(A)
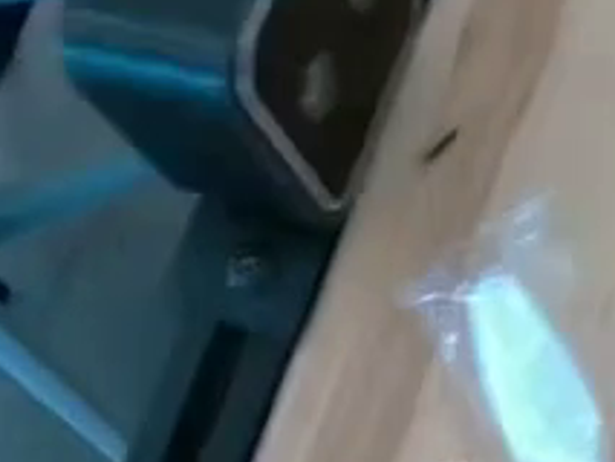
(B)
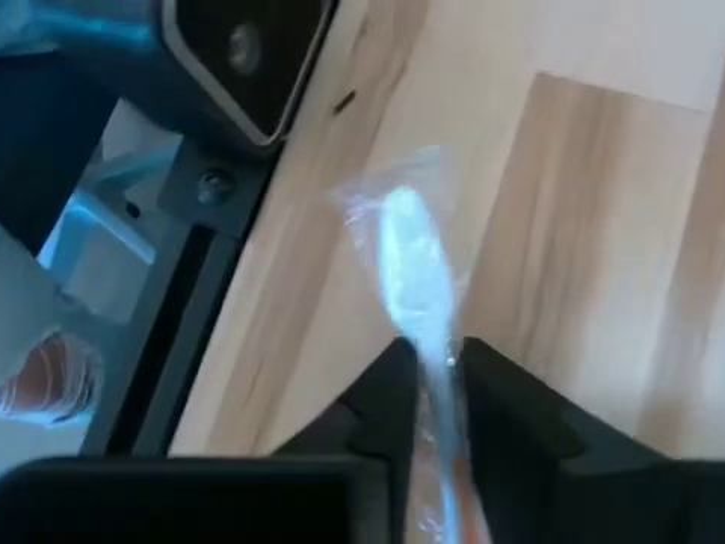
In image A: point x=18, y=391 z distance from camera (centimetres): 96.4
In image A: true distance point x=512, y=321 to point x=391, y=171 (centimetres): 3.7
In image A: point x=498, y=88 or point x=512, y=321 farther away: point x=498, y=88
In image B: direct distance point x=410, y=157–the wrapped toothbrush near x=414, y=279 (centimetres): 3.2
